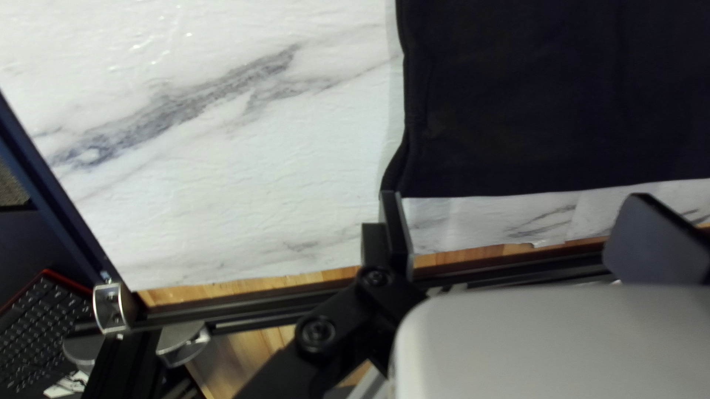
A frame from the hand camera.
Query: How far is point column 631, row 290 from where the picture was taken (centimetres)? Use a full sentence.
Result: From where the picture was taken, point column 631, row 290 is about 8.0 centimetres away.
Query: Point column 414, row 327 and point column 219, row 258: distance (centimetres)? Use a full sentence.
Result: As the crow flies, point column 414, row 327 to point column 219, row 258 is 20.6 centimetres.
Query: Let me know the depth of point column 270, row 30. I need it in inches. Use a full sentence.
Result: Seen from the camera, point column 270, row 30 lies at a depth of 6.9 inches.
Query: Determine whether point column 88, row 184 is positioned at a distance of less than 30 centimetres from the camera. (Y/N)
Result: Y
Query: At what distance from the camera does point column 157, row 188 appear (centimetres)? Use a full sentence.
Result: The distance between the lens and point column 157, row 188 is 21.9 centimetres.
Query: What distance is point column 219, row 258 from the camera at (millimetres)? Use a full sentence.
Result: Seen from the camera, point column 219, row 258 lies at a depth of 257 millimetres.
